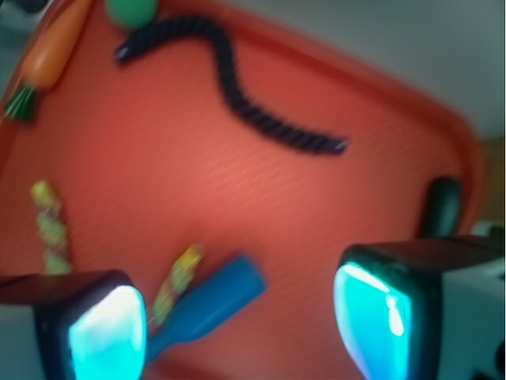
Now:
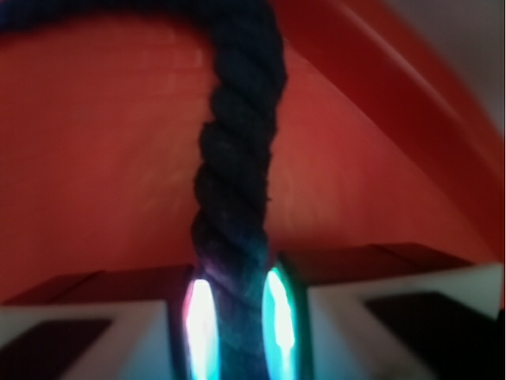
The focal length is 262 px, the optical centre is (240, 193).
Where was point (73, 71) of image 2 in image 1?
[161, 72]
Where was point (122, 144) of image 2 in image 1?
[195, 95]
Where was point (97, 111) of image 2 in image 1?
[179, 85]
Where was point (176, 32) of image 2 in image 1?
[200, 42]
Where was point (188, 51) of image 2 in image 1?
[208, 48]
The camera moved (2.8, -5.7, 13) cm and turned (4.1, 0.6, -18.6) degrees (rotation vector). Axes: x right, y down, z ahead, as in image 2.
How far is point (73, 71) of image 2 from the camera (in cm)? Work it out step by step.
Same point in image 1: (161, 72)
Lens distortion: too large to triangulate
Depth by eye ≈ 9.2 cm
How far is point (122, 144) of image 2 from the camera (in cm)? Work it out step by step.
Same point in image 1: (195, 95)
Lens distortion: small
Corrected for the turn = (195, 95) rotated by (-4.1, -0.6, 18.6) degrees = (223, 106)
Parallax in x = 223 − 122 = 101 px
Pixels from centre = 223 − 240 = -17 px
Depth = (focal length × move right − pixels from centre × move ahead) / parallax = (262 × 2.8 − (-17) × 13) / 101 = (733.6 − (-221)) / 101 = 954.6 / 101 = 9.5 cm
